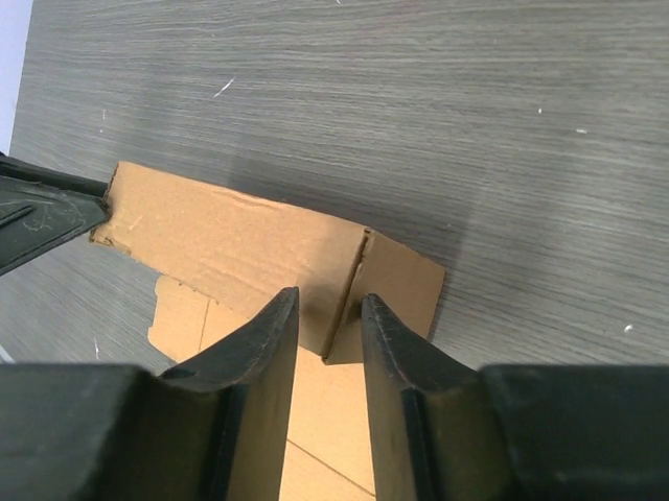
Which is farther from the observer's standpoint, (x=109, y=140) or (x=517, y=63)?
(x=109, y=140)

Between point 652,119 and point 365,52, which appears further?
point 365,52

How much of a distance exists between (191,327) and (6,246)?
0.134 meters

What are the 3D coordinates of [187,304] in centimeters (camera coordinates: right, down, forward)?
(-11.7, 4.3, 32.1)

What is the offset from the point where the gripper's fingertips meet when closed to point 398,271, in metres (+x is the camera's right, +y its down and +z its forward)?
(0.029, -0.009, 0.024)

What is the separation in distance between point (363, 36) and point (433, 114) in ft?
0.243

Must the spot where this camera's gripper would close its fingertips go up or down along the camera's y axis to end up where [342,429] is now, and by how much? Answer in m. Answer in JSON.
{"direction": "down", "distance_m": 0.092}

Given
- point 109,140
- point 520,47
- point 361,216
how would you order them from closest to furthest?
point 520,47 < point 361,216 < point 109,140

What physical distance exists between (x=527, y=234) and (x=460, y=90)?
0.085 m

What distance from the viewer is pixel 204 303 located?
0.315 meters

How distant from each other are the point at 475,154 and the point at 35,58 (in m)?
0.595

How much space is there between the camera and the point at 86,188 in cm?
24.7

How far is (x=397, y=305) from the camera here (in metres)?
0.181

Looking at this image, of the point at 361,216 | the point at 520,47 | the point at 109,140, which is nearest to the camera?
the point at 520,47

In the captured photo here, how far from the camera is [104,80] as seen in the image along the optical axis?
427 millimetres

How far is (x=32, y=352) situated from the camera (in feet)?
1.631

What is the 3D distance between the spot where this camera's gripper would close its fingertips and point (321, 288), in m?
0.005

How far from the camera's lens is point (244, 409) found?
61mm

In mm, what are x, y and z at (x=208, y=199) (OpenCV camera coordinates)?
(-60, -24, 193)

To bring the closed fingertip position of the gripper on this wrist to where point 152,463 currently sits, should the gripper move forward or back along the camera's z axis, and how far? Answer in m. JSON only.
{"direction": "back", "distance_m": 0.110}

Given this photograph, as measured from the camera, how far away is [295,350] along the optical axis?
13.3 cm

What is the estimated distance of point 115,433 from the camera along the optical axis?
32mm

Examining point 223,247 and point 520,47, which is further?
point 520,47

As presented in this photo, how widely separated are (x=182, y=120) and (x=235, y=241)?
223 millimetres

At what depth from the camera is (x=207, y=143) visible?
33.1cm

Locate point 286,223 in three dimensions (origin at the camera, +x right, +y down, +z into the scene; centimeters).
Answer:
(-2.0, -1.1, 16.5)
